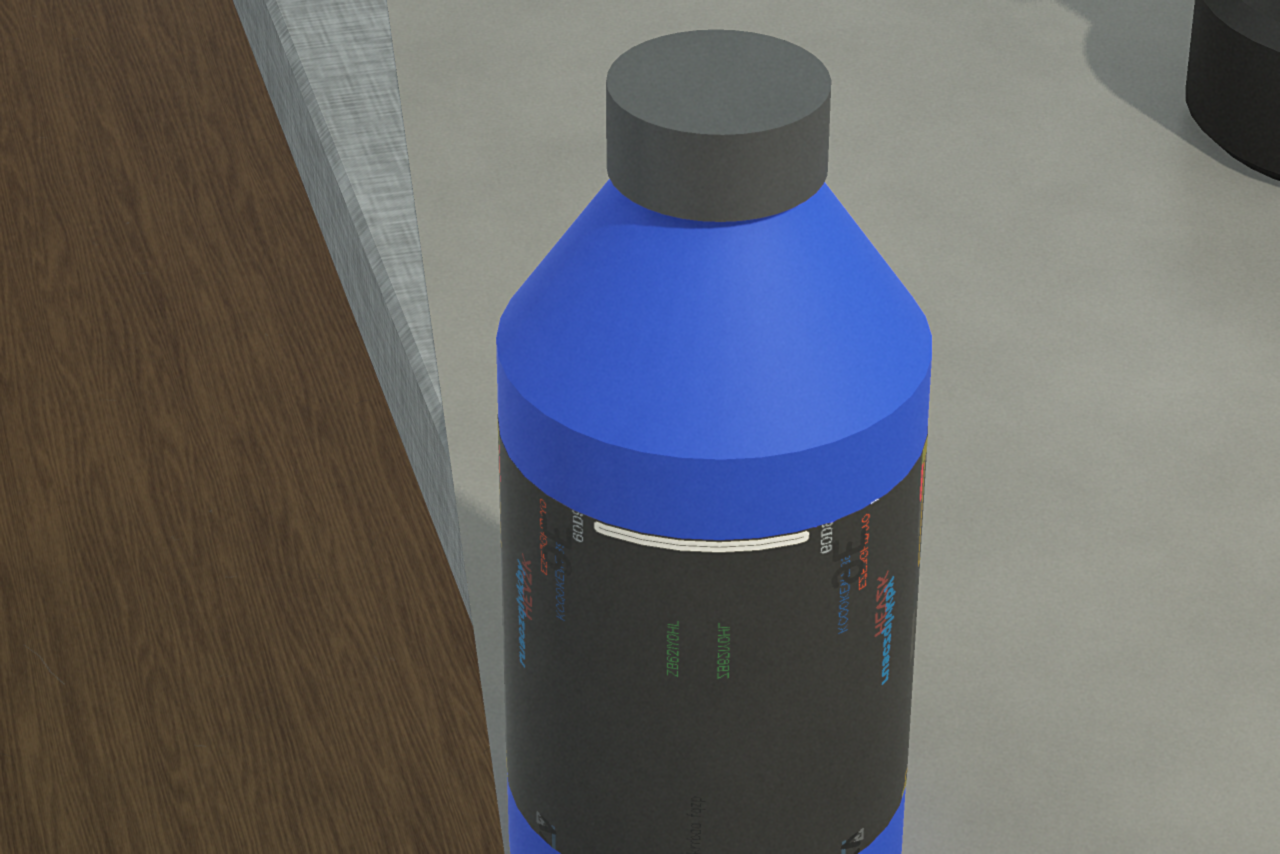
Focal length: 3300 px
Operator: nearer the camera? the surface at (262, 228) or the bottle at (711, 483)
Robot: the bottle at (711, 483)
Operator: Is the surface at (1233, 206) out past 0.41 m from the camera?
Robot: yes
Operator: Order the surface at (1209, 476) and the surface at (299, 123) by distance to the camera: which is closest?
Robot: the surface at (1209, 476)
